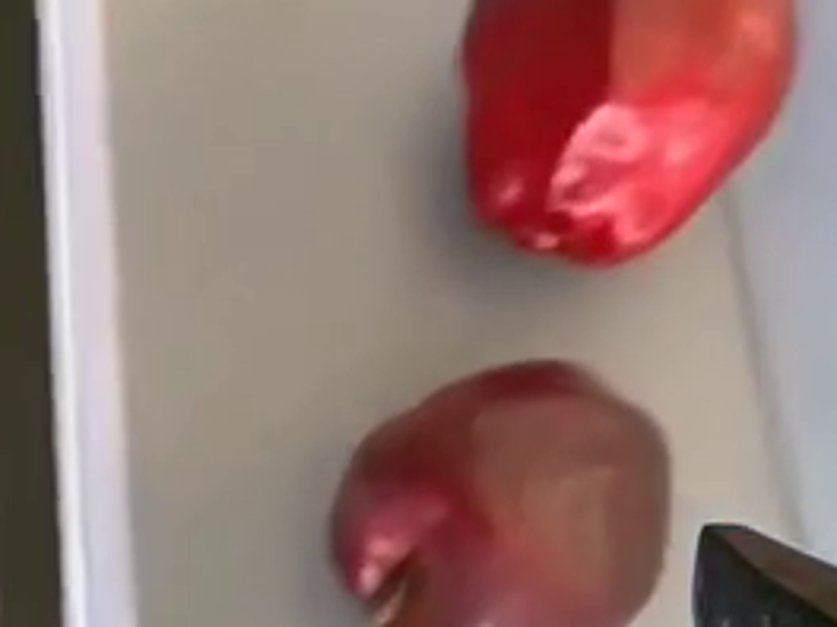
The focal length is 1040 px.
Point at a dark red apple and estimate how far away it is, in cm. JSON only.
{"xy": [505, 489], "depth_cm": 20.5}
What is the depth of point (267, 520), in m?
0.264
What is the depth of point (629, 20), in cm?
22.4
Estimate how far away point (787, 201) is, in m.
0.272
